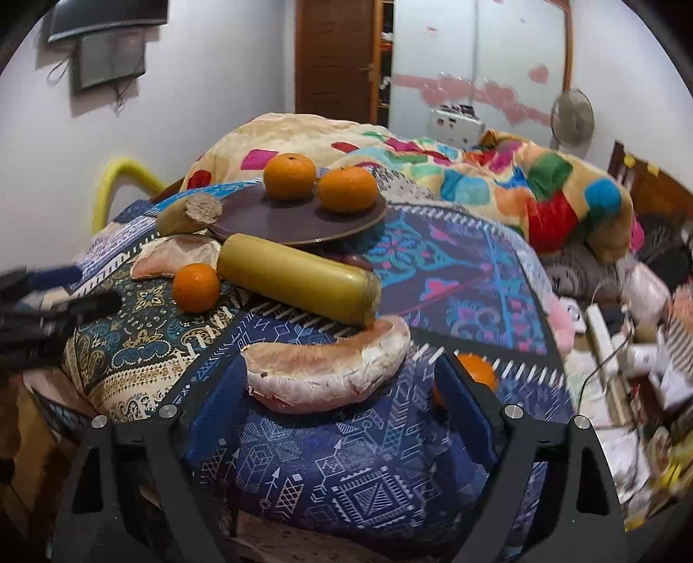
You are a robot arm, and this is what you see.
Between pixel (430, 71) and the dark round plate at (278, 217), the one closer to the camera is the dark round plate at (278, 217).
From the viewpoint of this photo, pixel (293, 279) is 159 millimetres away.
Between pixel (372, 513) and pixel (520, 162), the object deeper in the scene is pixel (520, 162).
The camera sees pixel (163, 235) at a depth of 237 millimetres.
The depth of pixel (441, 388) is 103 millimetres.
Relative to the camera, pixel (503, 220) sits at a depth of 476 millimetres.
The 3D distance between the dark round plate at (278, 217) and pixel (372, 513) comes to 277 millimetres.
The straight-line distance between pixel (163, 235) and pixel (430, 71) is 2096 millimetres.
